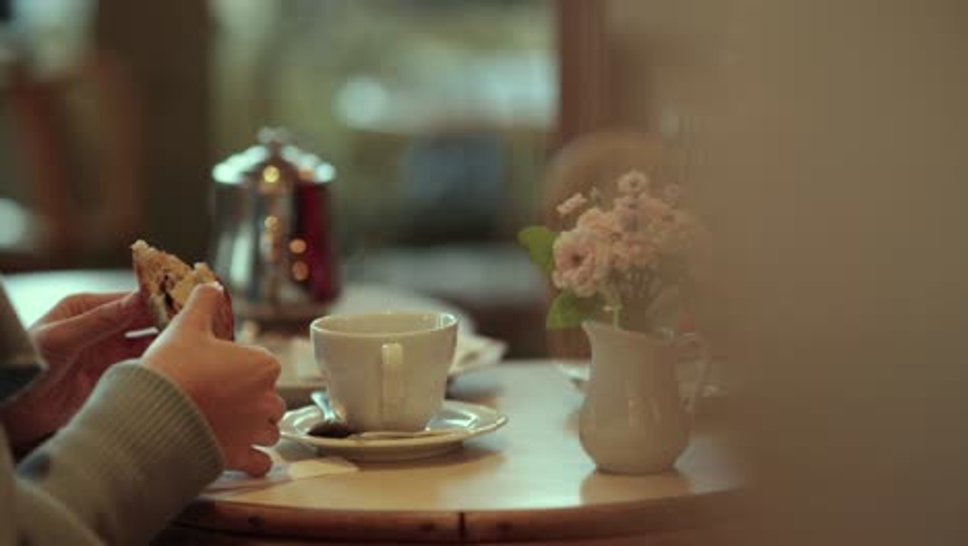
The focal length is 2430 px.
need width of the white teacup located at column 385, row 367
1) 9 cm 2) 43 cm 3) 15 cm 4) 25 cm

1) 9 cm

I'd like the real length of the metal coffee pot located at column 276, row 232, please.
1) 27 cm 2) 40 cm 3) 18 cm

3) 18 cm

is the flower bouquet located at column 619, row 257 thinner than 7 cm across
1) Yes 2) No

2) No

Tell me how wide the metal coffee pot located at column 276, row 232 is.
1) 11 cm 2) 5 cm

1) 11 cm

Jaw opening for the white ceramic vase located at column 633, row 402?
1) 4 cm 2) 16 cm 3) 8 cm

3) 8 cm

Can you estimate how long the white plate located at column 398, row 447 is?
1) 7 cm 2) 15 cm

2) 15 cm

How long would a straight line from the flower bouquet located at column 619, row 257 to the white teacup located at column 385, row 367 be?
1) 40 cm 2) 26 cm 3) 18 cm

3) 18 cm

